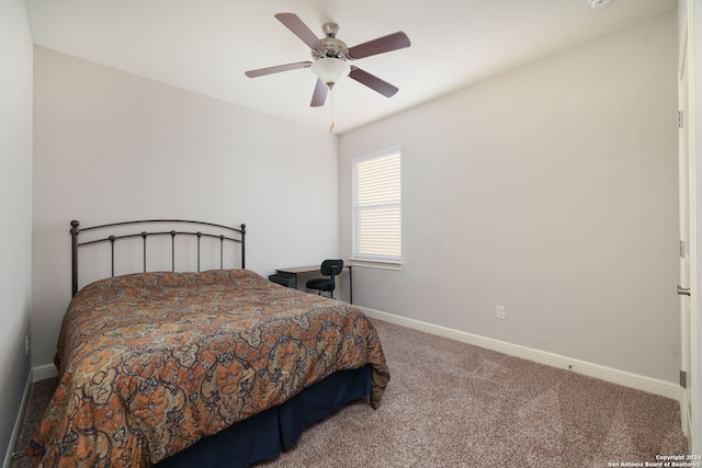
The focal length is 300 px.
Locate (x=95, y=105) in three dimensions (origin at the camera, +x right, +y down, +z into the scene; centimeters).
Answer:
(-227, -114, 269)

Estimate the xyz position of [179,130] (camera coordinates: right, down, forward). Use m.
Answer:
(-1.79, -1.07, 3.14)

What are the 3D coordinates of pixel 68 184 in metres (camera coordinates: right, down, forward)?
(-2.39, -0.42, 2.56)

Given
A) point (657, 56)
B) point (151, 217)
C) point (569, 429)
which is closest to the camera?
point (569, 429)

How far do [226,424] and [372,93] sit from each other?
10.3ft

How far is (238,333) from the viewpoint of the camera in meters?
1.51

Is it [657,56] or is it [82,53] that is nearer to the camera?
[657,56]

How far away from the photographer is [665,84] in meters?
2.07

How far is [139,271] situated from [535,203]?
12.2 ft

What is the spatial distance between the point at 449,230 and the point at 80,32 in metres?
3.60

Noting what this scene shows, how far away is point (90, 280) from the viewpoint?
2.65m

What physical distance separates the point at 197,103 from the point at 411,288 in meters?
3.19

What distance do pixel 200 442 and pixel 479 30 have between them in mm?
3083

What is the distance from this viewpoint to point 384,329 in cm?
361

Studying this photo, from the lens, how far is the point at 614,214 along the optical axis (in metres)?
2.28

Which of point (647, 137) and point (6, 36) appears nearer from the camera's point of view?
point (6, 36)

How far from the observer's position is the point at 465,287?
3162 millimetres

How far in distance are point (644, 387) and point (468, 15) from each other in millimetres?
2907

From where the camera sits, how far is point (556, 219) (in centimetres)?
255

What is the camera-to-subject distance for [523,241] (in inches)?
108

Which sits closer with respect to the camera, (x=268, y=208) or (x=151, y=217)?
(x=151, y=217)

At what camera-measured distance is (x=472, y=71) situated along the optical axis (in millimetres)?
2834

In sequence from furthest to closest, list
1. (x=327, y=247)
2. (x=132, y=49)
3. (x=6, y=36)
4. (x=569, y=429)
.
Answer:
(x=327, y=247)
(x=132, y=49)
(x=569, y=429)
(x=6, y=36)
